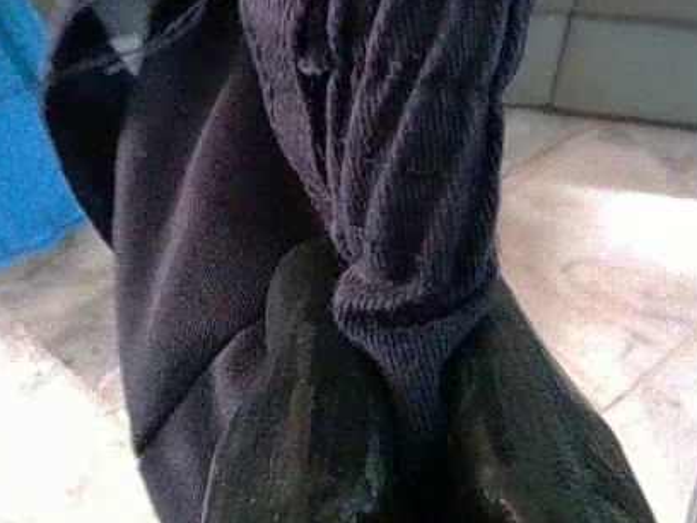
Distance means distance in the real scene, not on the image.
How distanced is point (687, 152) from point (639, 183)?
10.3 centimetres

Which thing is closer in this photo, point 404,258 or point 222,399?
point 404,258

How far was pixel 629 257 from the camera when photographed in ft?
3.030

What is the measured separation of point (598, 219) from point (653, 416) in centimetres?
29.2

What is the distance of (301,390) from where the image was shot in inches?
2.37

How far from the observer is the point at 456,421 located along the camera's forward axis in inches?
2.45

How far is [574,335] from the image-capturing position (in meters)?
0.862

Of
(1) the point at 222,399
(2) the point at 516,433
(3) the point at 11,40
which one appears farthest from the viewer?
(3) the point at 11,40

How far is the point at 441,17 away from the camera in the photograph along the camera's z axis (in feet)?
0.194

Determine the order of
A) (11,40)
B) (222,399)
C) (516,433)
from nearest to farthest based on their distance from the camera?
(516,433) < (222,399) < (11,40)

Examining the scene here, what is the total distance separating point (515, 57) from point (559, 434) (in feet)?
0.111

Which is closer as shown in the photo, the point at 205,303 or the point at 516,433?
the point at 516,433

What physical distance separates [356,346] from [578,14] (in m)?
0.952

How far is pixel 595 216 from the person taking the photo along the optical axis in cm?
96.6

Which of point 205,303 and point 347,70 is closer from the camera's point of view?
point 347,70

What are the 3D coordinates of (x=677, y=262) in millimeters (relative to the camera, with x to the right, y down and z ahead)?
(438, 1, 915)

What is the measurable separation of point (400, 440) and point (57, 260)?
1006mm

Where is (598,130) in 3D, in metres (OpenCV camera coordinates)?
(0.389, -0.204, 1.063)

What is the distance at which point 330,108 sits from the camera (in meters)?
0.066

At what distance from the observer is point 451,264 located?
0.062m

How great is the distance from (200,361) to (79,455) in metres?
0.778

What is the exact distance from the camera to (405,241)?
6.1 cm

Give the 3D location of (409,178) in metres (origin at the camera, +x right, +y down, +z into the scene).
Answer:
(0.005, -0.007, 0.060)
